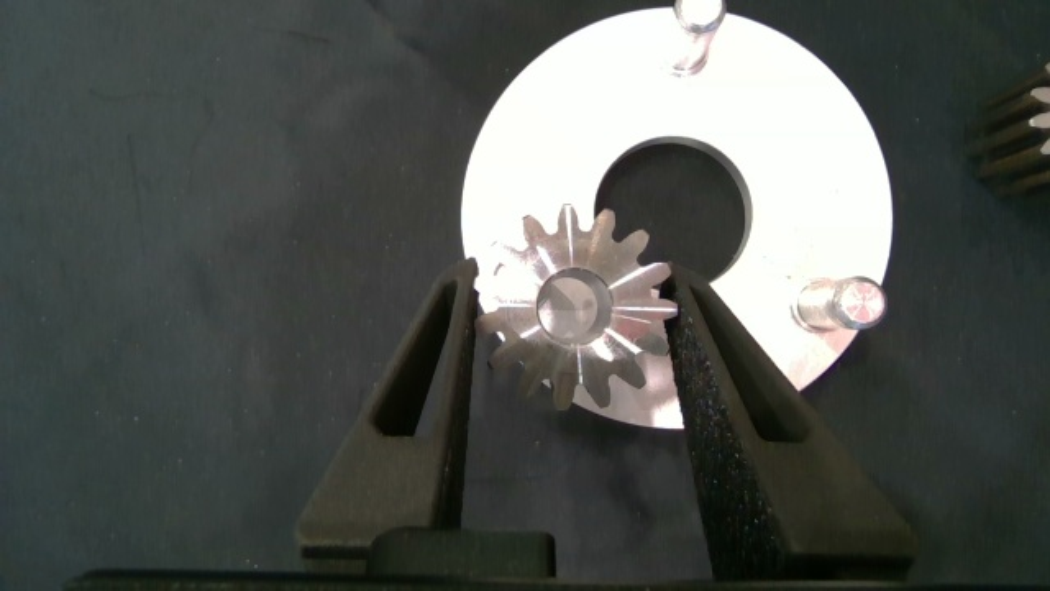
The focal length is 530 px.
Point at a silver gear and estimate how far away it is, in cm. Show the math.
Location: (578, 314)
Edge pixels: (555, 404), (603, 211)
Apparent size = √((603 − 555)² + (404 − 211)²) = 199 px
Real size ≈ 4.1 cm
Distance from the camera = focal length × real size / apparent size = 530 × 4.1 / 199 = 10.9 cm
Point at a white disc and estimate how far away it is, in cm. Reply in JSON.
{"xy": [596, 104], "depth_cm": 17.9}
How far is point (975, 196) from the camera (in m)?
0.176
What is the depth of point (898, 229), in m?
0.177
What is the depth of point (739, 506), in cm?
7.7
